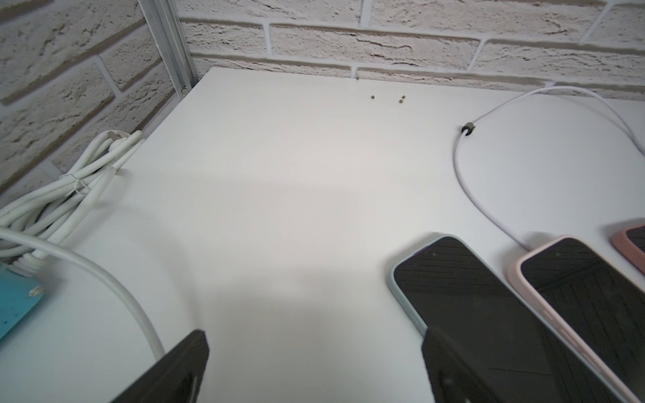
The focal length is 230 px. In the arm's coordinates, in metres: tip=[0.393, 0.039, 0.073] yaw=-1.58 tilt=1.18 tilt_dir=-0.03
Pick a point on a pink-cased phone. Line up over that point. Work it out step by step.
Pink-cased phone: pixel (516, 279)
Spot straight below the gripper: (315, 363)
Error right in the picture ~ 0.155 m
Error up in the picture ~ 0.049 m
Picture right, in the arm's axes = (cos(yaw), sin(yaw)) = (cos(-1.58), sin(-1.58)) = (-0.009, -1.000)
Picture up, in the arm's axes = (-sin(yaw), cos(yaw)) = (1.000, -0.009)
Move = error right * picture right + error up * picture up = 0.155 * (-0.009, -1.000) + 0.049 * (1.000, -0.009) = (0.048, -0.155) m
Target = tip + move = (0.393, 0.039) + (0.048, -0.155) = (0.441, -0.116) m
Distance to move = sqrt(0.048**2 + (-0.155)**2) = 0.162 m
Lined up before the move (within 0.02 m)? 0.162 >= 0.02, so no
